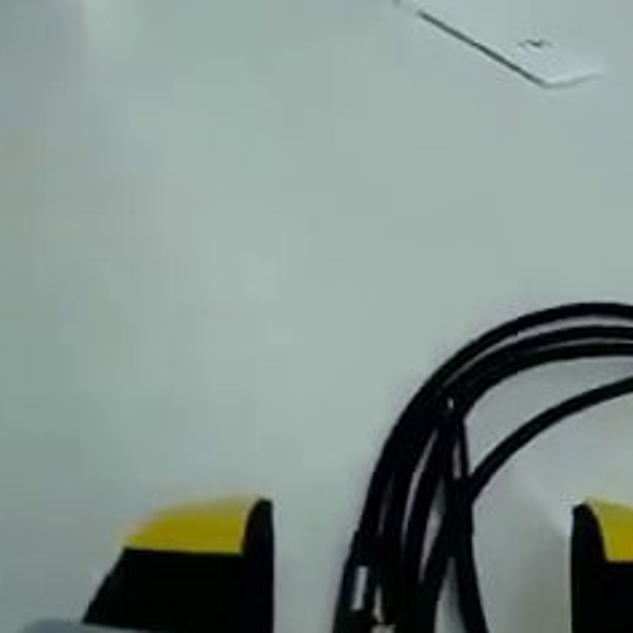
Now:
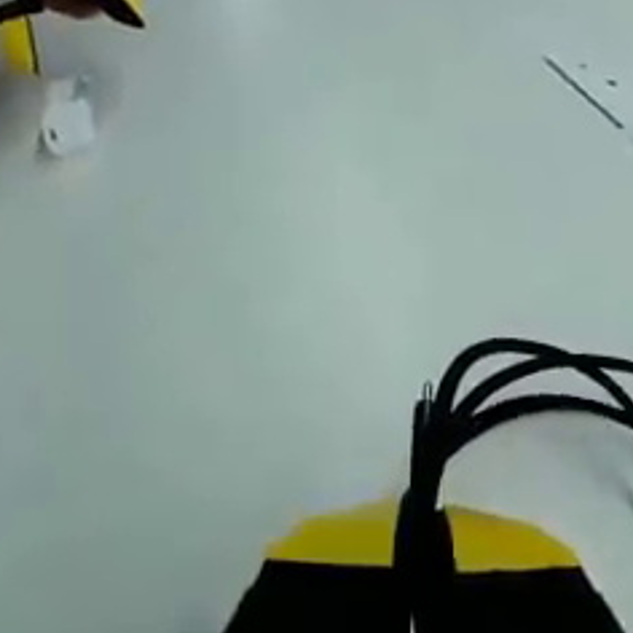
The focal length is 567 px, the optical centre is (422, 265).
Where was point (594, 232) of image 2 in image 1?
[321, 69]
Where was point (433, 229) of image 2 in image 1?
[143, 101]
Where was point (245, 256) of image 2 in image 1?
out of view
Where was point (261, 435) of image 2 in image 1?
out of view
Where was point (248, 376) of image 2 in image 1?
out of view
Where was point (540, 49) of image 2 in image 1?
out of view
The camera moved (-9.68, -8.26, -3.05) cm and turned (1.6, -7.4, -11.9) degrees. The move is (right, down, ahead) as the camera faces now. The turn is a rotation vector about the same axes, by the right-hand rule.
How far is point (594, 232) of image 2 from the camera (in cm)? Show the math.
Match in image 1: (321, 69)
Lens distortion: too large to triangulate
Depth ≈ 32.6 cm
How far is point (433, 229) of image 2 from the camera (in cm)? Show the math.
Match in image 1: (143, 101)
Lens distortion: too large to triangulate
Depth ≈ 30.9 cm
